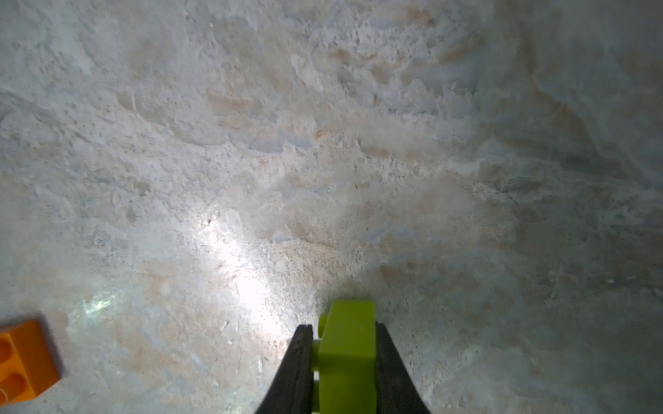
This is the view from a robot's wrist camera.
Distance from camera to the spot at pixel (69,183): does it exceed 7.8 in? (yes/no)
Answer: No
Now determine: the lime green brick at pixel (346,358) or the spot at pixel (183,331), which is farther from the camera? Reply in plain English.
Answer: The spot at pixel (183,331) lies farther out.
Tell me the distance from the viewpoint to the spot at pixel (173,12). Reply in plain English.
Answer: I'd estimate 3.5 in.
The spot at pixel (63,63) is how far from the camera? Reply in plain English.
Answer: The camera is 3.6 in from the spot at pixel (63,63).
Report the depth value at the spot at pixel (477,60). Reply in plain English.
Answer: 3.5 in from the camera.
depth from camera for the spot at pixel (430,22)
Reply in plain English.
Answer: I'd say 3.5 in.
